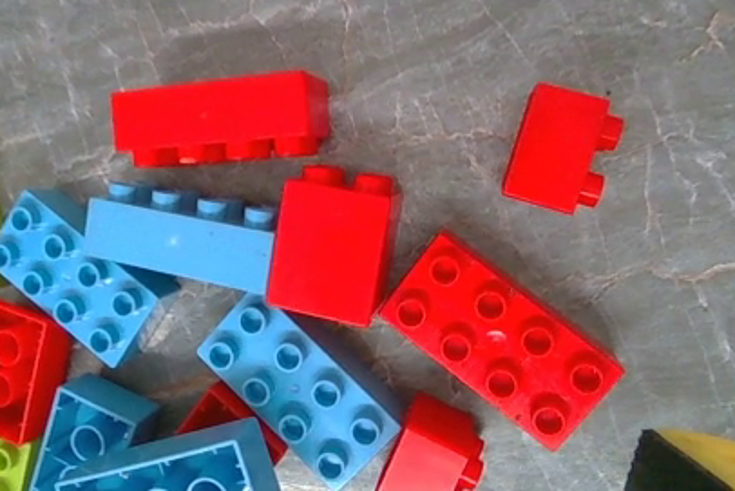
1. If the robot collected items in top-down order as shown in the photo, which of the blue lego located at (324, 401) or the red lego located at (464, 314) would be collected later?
The blue lego.
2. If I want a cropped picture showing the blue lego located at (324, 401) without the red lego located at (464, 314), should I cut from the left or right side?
Right.
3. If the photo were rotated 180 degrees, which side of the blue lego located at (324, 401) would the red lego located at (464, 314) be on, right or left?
Left.
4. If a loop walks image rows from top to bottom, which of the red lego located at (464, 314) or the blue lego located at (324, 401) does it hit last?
The blue lego.
